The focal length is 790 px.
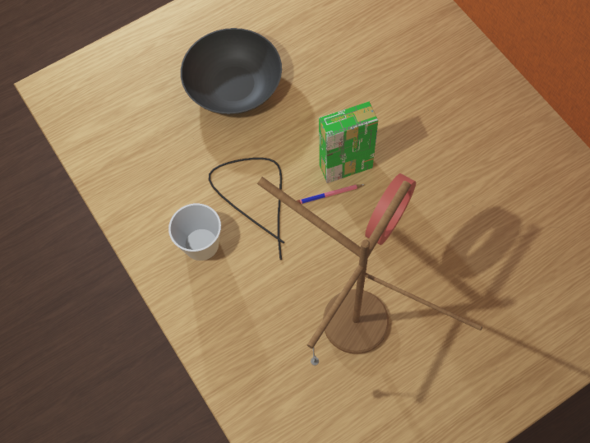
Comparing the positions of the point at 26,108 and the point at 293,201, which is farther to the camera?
the point at 26,108

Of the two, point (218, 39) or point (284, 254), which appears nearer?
point (284, 254)

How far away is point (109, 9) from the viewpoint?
95.11 inches

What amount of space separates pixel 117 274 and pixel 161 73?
712mm

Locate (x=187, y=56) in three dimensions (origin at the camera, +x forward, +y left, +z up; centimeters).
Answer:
(149.4, 20.2, 31.1)

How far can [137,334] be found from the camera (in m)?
2.00

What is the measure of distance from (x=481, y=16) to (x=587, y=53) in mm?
283

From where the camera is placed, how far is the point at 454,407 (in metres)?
1.26

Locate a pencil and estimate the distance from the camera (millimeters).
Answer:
[329, 193], 1412 millimeters

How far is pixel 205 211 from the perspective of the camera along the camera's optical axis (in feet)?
4.42

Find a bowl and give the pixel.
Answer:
(231, 71)

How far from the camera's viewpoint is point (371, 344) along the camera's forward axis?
50.93 inches

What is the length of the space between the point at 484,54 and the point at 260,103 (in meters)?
0.45

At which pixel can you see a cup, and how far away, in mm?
(195,231), 1396 mm

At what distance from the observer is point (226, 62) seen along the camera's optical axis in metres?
1.53

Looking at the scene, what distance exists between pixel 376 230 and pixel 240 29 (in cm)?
63.6

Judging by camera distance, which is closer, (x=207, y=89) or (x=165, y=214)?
(x=165, y=214)

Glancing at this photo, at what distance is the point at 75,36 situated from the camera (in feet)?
7.81

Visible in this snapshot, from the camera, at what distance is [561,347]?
4.248ft

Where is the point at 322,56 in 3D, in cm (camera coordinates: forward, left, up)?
(154.0, -5.4, 32.1)
